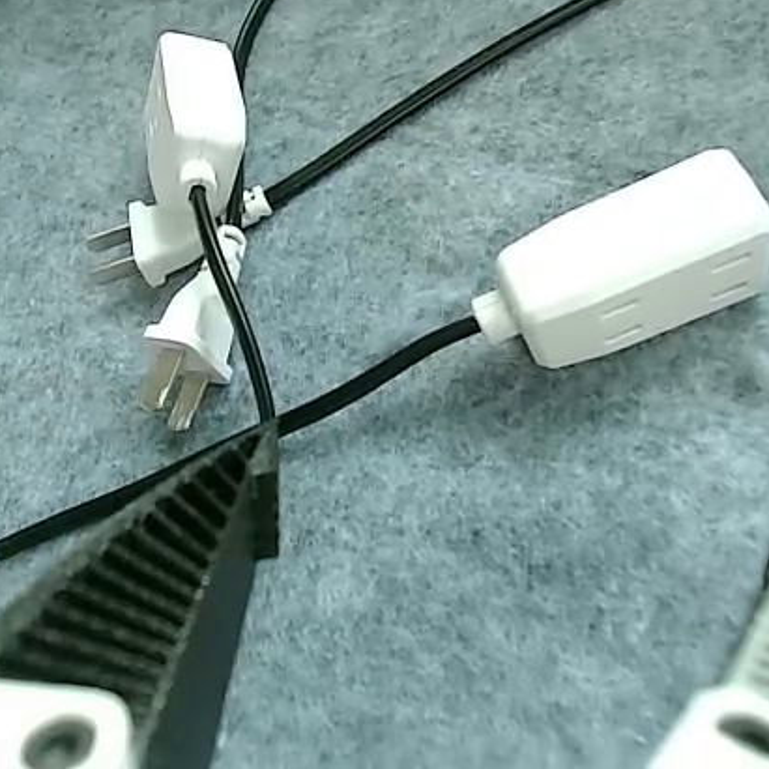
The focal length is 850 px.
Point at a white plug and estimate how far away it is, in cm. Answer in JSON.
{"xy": [667, 249], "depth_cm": 15.2}
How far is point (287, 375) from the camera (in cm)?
19.7
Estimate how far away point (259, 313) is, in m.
0.208
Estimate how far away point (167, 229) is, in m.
0.213
